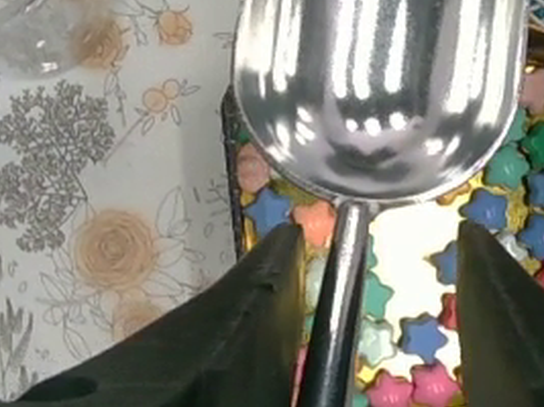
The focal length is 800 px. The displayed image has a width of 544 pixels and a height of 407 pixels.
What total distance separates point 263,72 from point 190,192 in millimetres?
263

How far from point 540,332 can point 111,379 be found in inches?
1.83

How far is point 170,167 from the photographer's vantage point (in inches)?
16.35

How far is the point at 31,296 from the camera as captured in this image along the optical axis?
416 mm

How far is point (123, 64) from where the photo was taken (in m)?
0.42

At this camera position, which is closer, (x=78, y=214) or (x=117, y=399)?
(x=117, y=399)

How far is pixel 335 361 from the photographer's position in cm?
13.0

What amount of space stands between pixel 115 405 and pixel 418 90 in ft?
0.32

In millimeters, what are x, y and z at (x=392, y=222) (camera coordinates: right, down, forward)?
(61, 10, 400)

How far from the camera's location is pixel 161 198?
41.5cm

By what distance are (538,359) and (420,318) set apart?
0.32m

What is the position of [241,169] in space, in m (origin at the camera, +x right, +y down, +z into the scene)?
(-0.014, -0.017, 0.390)

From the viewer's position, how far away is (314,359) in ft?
0.43

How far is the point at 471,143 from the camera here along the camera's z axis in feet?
0.49

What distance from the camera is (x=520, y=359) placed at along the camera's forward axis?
0.08 metres

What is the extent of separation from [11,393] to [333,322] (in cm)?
32.0

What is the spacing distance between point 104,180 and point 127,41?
0.07m

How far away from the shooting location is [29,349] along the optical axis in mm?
416

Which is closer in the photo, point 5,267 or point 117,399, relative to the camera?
point 117,399

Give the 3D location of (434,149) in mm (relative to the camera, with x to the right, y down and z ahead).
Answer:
(31, -10, 147)
